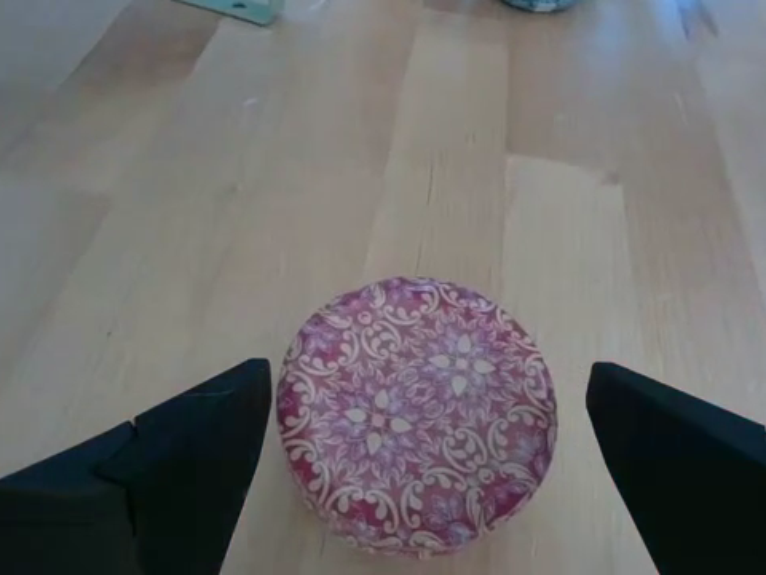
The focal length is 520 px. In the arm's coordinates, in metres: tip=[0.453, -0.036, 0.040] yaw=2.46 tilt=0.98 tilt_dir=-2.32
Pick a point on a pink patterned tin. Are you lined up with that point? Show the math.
Pink patterned tin: at (415, 408)
Where the gripper would land, going straight down: (424, 390)
Error right in the image ≈ -0.002 m
Error up in the image ≈ -0.004 m
Image right, in the arm's axes = (cos(yaw), sin(yaw)) = (cos(2.46), sin(2.46)) = (-0.777, 0.630)
Image up, in the arm's axes = (-sin(yaw), cos(yaw)) = (-0.630, -0.777)
Move = error right × image right + error up × image up = -0.002 × (-0.777, 0.630) + (-0.004) × (-0.630, -0.777) = (0.004, 0.002) m
Goal = tip + move = (0.453, -0.036) + (0.004, 0.002) = (0.457, -0.034) m
Distance to move = √(0.004² + 0.002²) = 0.004 m
Lined up (within 0.02 m)? 0.004 < 0.02, so yes
